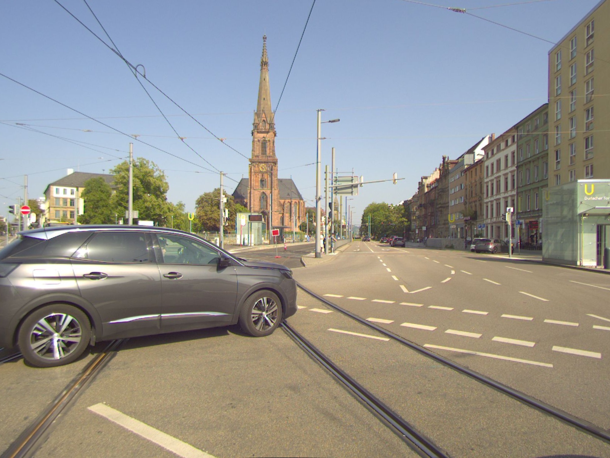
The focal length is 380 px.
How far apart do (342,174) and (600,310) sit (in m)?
25.3

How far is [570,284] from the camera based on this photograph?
972 cm

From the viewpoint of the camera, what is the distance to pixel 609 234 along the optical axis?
20.0 m

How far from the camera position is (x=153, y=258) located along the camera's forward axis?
185 inches

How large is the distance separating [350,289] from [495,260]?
1132cm

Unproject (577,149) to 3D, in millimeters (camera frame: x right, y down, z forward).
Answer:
(28079, -7822, 40181)

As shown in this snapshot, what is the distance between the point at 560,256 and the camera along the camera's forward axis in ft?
66.4

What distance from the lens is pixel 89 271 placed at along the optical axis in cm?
432

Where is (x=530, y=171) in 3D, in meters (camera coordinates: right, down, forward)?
(29.34, -7.26, 50.57)

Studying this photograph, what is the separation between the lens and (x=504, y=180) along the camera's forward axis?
60.0m

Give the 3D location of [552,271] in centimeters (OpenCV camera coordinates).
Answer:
(819, 136, 1287)

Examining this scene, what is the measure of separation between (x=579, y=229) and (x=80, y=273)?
22.8 m

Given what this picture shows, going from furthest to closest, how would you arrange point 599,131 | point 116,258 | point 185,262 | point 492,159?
point 492,159 > point 599,131 > point 185,262 > point 116,258

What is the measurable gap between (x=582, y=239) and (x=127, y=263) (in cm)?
2239

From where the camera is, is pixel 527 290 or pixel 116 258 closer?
pixel 116 258

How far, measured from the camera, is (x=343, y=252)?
2265cm

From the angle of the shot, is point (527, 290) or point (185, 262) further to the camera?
point (527, 290)

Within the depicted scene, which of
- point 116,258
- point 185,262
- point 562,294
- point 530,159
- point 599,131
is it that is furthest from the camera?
point 530,159

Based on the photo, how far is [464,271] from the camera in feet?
40.6

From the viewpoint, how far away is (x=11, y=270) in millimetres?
3861

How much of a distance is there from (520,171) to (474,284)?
5182cm

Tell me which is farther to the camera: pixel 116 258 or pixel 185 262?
pixel 185 262

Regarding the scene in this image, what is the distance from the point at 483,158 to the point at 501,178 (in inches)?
373
